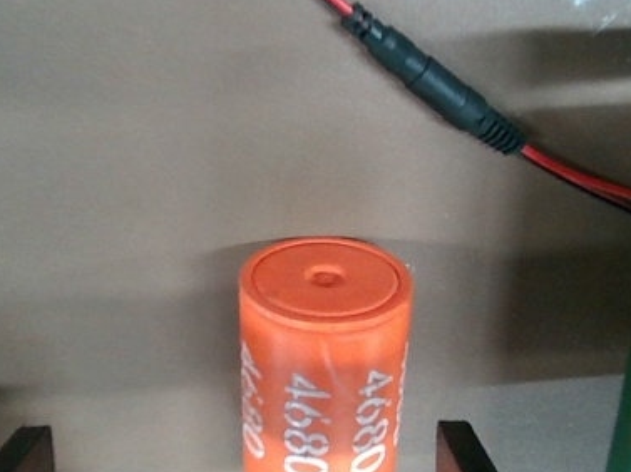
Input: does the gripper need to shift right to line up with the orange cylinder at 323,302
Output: yes
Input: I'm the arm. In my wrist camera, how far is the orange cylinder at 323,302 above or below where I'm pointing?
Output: up by 3.5 centimeters
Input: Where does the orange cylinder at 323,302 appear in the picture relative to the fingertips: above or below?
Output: above
